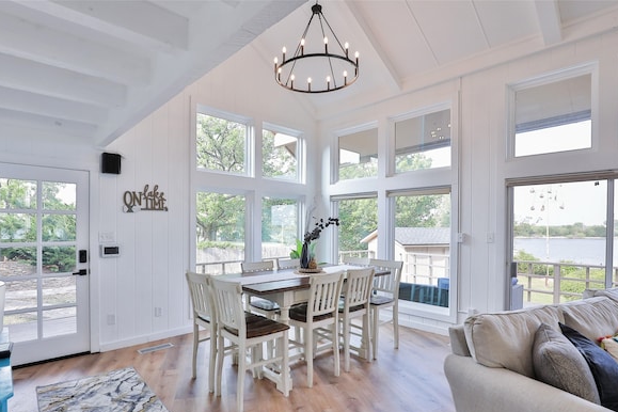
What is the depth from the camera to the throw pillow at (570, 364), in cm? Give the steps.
Edge pixels: (541, 324), (600, 405)
Physical size across the view ≈ 42.3 cm
Apparent size = √((600 - 541)² + (405 - 324)²) = 100 px
Focal length ≈ 340 px
Depth = focal length × physical size / apparent size = 340 × 42.3 / 100 = 143.8 cm
